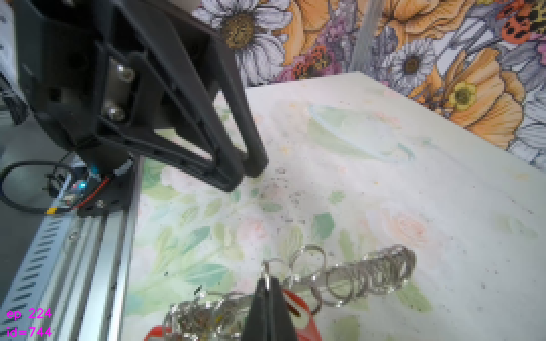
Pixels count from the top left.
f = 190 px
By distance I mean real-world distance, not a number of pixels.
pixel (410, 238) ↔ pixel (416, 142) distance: 24.4 cm
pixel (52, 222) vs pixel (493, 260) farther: Pixel (52, 222)
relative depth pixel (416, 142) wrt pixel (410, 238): 14.6 cm
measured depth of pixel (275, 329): 6.1 cm
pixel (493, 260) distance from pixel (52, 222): 62.3 cm
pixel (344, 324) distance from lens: 20.5 cm
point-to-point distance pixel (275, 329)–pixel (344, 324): 19.2 cm
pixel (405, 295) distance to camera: 22.3 cm
